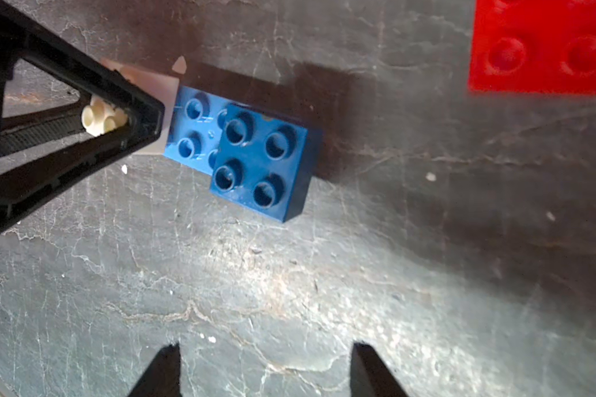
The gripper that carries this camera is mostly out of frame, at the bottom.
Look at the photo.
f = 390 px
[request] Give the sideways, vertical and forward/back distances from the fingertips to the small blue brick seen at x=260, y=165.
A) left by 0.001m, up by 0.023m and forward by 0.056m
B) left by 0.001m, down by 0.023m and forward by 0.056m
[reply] A)
